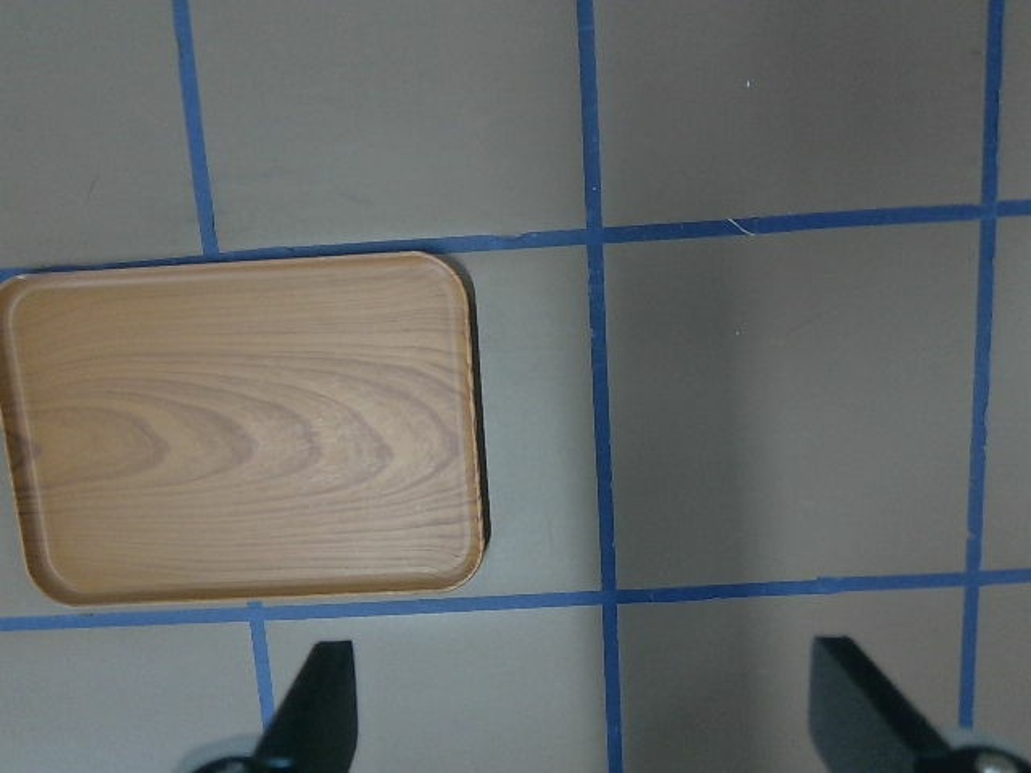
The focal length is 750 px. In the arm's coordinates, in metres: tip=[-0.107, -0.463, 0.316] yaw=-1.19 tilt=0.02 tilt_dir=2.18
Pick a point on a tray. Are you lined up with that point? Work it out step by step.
Tray: at (231, 430)
Going straight down, the gripper lands at: (552, 417)
Gap right in the picture ≈ -0.211 m
Gap up in the picture ≈ -0.005 m
Picture right, in the arm's axes = (cos(yaw), sin(yaw)) = (cos(-1.19), sin(-1.19)) = (0.372, -0.928)
Picture up, in the arm's axes = (-sin(yaw), cos(yaw)) = (0.928, 0.372)
Move = gap right × picture right + gap up × picture up = -0.211 × (0.372, -0.928) + (-0.005) × (0.928, 0.372) = (-0.083, 0.194) m
Goal = tip + move = (-0.107, -0.463) + (-0.083, 0.194) = (-0.190, -0.269) m
Length of the move = √((-0.083)² + 0.194²) = 0.211 m
Lined up (within 0.02 m)? 0.211 ≥ 0.02, so no
